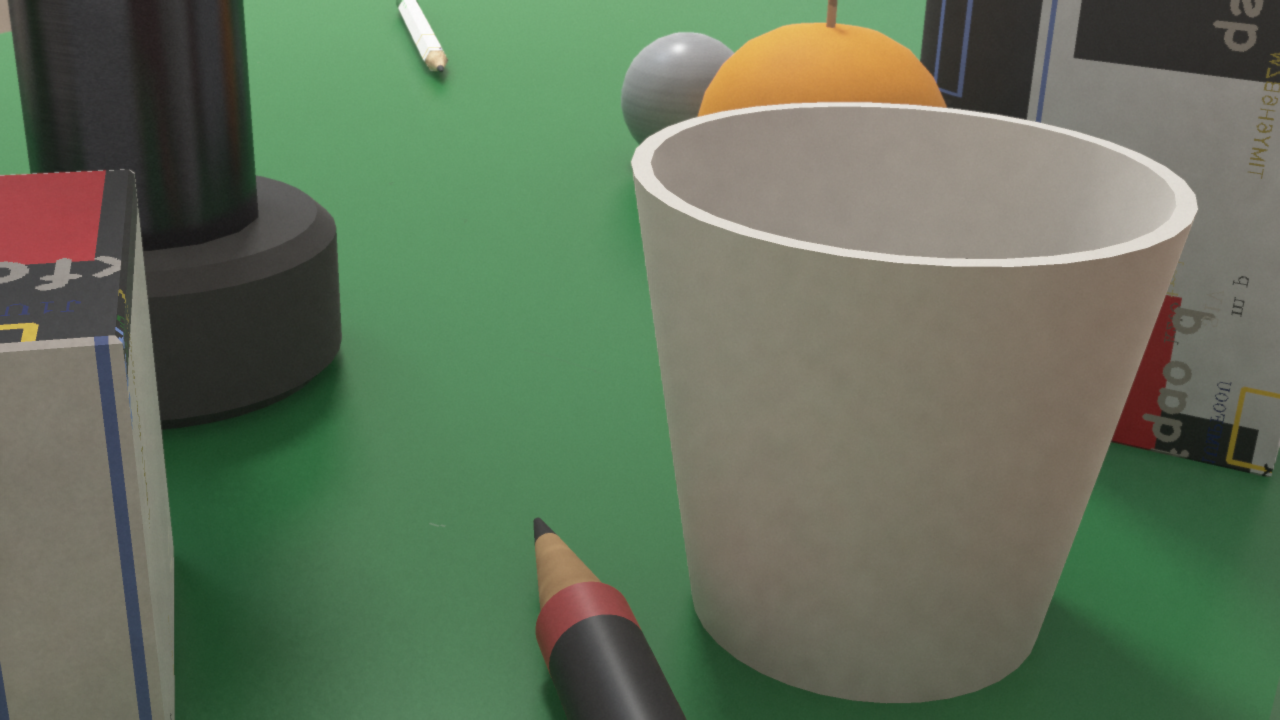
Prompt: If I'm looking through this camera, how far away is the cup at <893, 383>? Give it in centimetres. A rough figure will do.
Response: 21 centimetres, roughly.

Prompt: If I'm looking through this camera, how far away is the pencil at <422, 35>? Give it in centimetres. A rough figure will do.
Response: 64 centimetres, roughly.

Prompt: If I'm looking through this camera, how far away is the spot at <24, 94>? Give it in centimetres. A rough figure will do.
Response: 31 centimetres, roughly.

